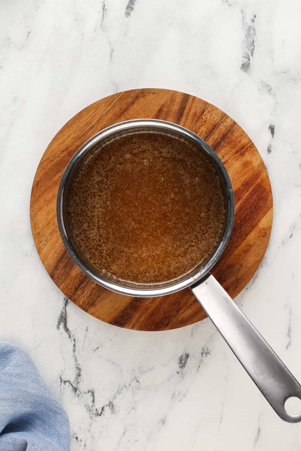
Input: width of the round wooden trivet @ column 241, row 182 in centimeters? Round it. Answer in JSON.
Output: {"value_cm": 25}
Input: Grasp planning: width of the saucepan rim @ column 143, row 288 in centimeters? Round it. Answer in JSON.
Output: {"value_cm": 17}
